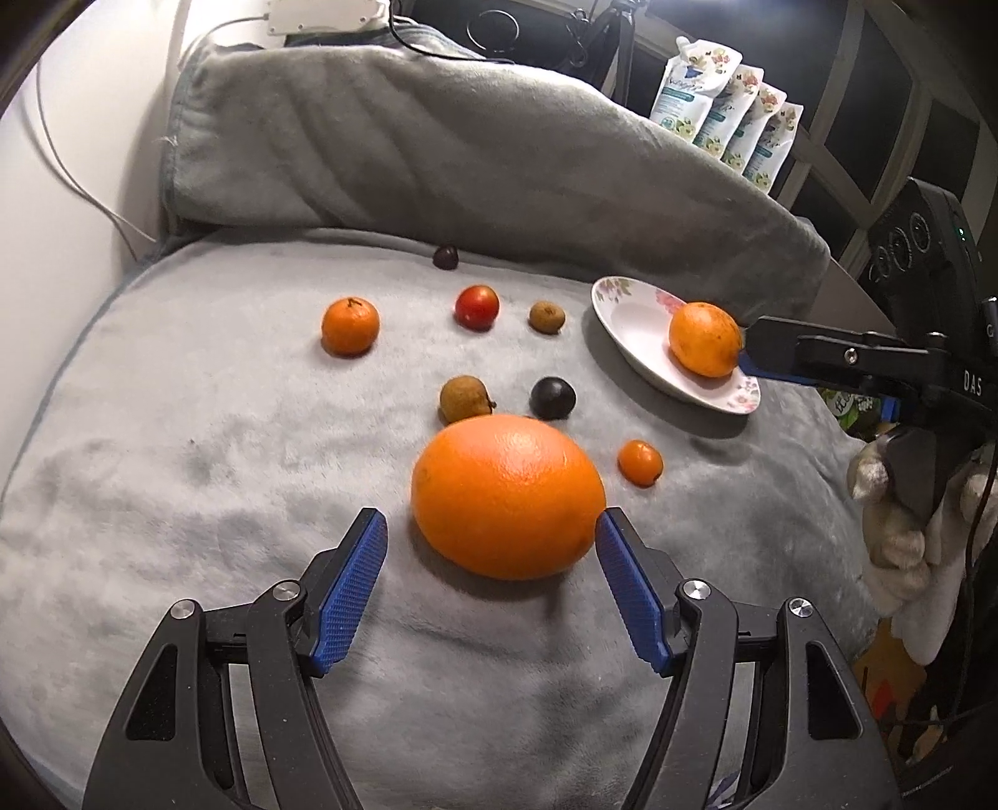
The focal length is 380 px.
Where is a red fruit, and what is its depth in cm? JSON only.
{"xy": [477, 306], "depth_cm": 26.4}
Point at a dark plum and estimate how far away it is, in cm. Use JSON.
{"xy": [552, 398], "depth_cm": 22.4}
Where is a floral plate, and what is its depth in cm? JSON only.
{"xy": [630, 324], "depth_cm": 33.5}
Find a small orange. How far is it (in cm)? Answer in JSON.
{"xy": [639, 461], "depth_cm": 20.8}
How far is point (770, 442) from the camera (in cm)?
28.6
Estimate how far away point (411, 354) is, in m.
0.240
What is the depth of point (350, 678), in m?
0.109
